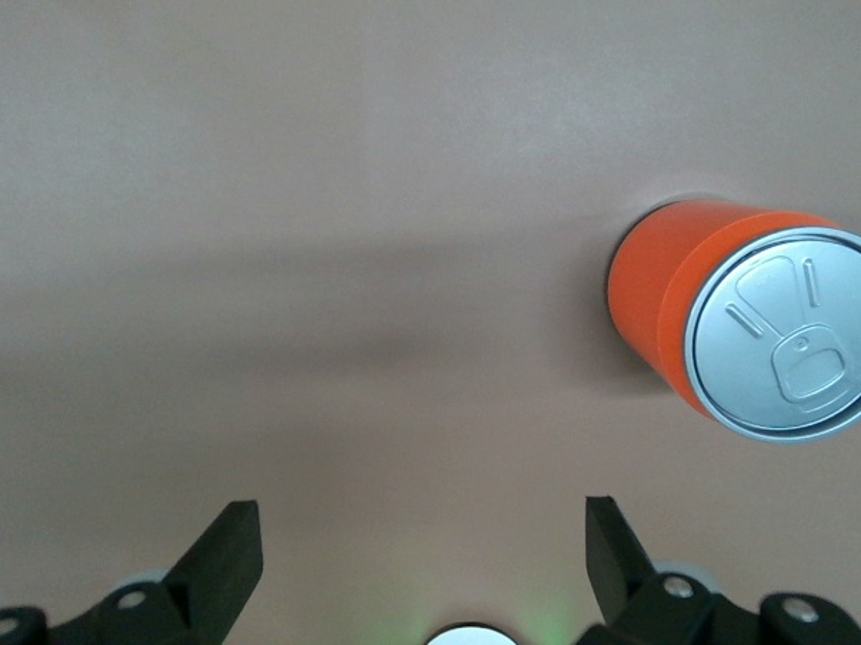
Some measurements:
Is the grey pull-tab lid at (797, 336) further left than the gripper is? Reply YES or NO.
NO
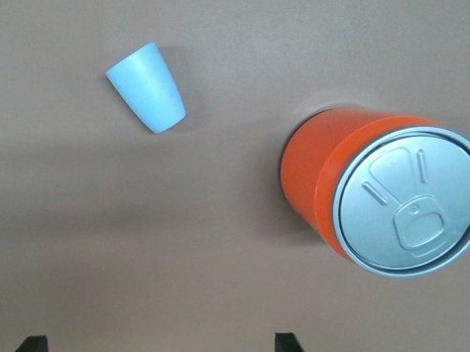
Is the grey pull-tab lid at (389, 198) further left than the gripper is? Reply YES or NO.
NO
